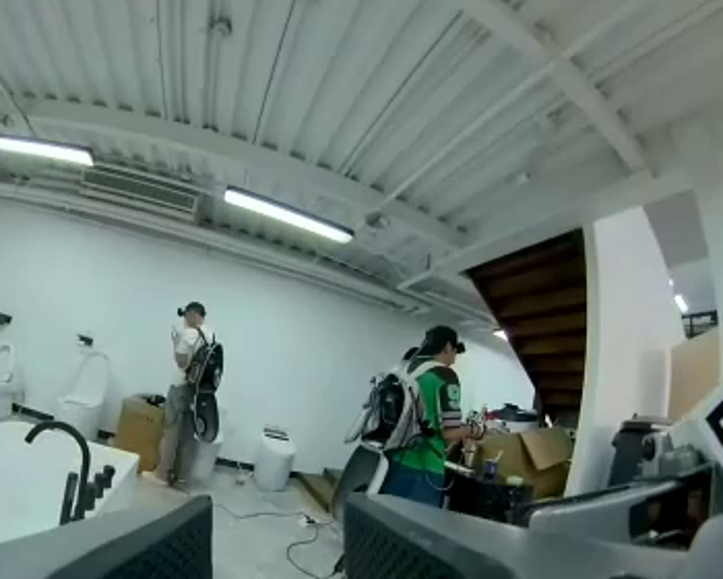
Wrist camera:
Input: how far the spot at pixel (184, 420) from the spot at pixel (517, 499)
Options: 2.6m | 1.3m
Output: 2.6m
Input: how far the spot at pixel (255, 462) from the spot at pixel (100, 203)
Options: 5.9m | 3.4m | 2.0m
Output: 3.4m
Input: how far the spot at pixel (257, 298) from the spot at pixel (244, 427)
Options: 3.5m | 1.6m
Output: 1.6m
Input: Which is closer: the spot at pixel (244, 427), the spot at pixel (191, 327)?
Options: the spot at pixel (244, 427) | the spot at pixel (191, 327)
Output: the spot at pixel (191, 327)
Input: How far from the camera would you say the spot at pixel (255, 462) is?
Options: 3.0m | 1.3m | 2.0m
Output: 3.0m
